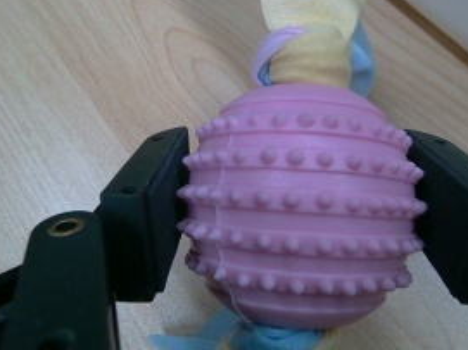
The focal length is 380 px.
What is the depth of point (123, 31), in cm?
17.4
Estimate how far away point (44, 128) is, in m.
0.16
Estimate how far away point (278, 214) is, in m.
0.07
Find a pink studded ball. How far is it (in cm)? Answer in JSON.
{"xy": [306, 207], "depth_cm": 6.5}
